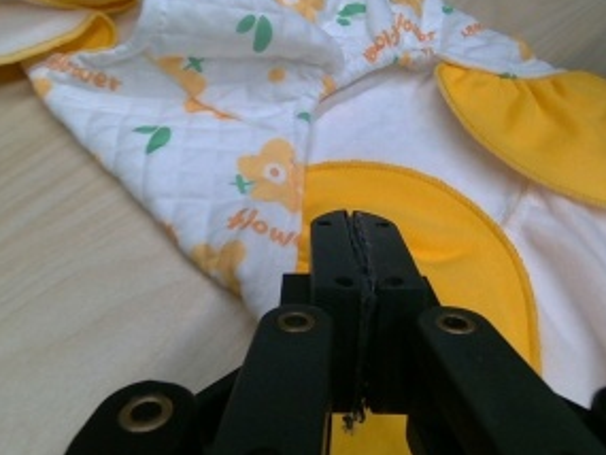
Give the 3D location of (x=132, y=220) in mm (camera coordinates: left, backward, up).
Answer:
(57, -157, 3)

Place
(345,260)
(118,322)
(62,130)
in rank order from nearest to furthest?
(345,260) → (118,322) → (62,130)

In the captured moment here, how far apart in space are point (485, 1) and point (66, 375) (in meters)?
0.275

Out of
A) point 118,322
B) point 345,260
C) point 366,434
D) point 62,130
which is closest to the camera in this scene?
point 345,260

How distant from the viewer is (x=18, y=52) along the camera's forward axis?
178 millimetres

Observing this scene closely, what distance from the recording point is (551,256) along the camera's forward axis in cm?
16.7

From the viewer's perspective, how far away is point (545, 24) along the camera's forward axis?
0.835 ft

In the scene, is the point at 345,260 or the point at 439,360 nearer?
the point at 439,360

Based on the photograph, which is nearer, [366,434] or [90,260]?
[366,434]

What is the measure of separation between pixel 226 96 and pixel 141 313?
3.62 inches

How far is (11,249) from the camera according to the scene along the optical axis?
0.146m

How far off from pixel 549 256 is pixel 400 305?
11.8cm

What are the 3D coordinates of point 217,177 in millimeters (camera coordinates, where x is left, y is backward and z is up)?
(29, -159, 17)

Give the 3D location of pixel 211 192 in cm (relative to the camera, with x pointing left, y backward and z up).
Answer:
(3.1, -15.5, 1.2)

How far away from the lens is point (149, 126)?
16.9 centimetres

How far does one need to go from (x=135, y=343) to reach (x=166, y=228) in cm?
3.8

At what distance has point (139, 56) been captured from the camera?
175mm

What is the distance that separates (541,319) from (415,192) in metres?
0.060

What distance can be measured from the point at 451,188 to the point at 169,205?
0.099m

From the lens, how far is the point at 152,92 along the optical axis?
182 mm

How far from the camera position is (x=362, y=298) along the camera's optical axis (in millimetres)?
78

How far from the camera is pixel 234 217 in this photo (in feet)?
0.492

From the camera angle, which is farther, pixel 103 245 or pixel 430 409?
pixel 103 245
